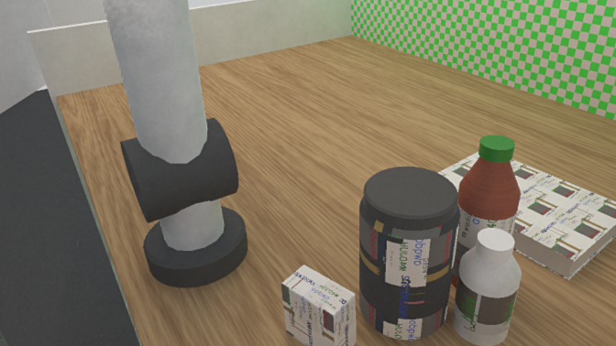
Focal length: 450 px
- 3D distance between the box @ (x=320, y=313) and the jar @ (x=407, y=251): 92 mm
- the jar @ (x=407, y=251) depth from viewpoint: 362 mm
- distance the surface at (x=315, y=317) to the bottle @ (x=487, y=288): 148 mm
